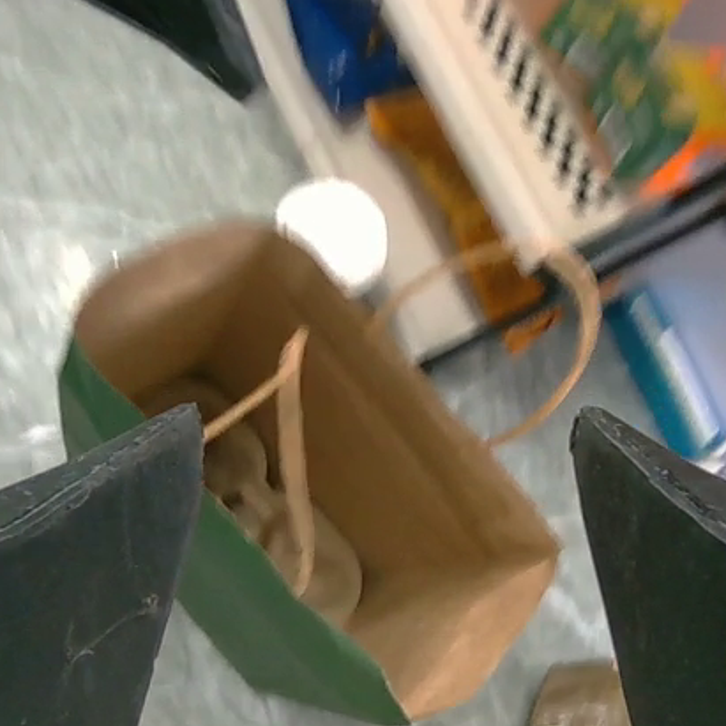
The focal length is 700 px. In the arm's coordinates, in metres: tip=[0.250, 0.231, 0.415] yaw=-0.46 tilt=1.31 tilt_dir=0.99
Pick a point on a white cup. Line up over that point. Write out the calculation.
White cup: at (331, 216)
Spot straight below the gripper: (174, 569)
Offset right in the image ≈ 0.068 m
Offset up in the image ≈ 0.247 m
Image right, in the arm's axes = (cos(yaw), sin(yaw)) = (cos(-0.46), sin(-0.46)) = (0.896, -0.444)
Image up, in the arm's axes = (-sin(yaw), cos(yaw)) = (0.444, 0.896)
Move = offset right · image right + offset up · image up = 0.068 · (0.896, -0.444) + 0.247 · (0.444, 0.896) = (0.171, 0.191) m
Goal = tip + move = (0.250, 0.231) + (0.171, 0.191) = (0.421, 0.422) m
Length of the move = √(0.171² + 0.191²) = 0.256 m
Lined up to begin with (within 0.02 m)? 0.256 ≥ 0.02, so no
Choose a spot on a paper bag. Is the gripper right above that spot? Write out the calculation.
Paper bag: at (456, 552)
Spot straight below the gripper: (174, 569)
Offset right in the image ≈ 0.133 m
Offset up in the image ≈ 0.001 m
Image right, in the arm's axes = (cos(yaw), sin(yaw)) = (cos(-0.46), sin(-0.46)) = (0.896, -0.444)
Image up, in the arm's axes = (-sin(yaw), cos(yaw)) = (0.444, 0.896)
Move = offset right · image right + offset up · image up = 0.133 · (0.896, -0.444) + 0.001 · (0.444, 0.896) = (0.120, -0.058) m
Goal = tip + move = (0.250, 0.231) + (0.120, -0.058) = (0.370, 0.173) m
Length of the move = √(0.120² + (-0.058)²) = 0.133 m
Lined up (within 0.02 m)? 0.133 ≥ 0.02, so no
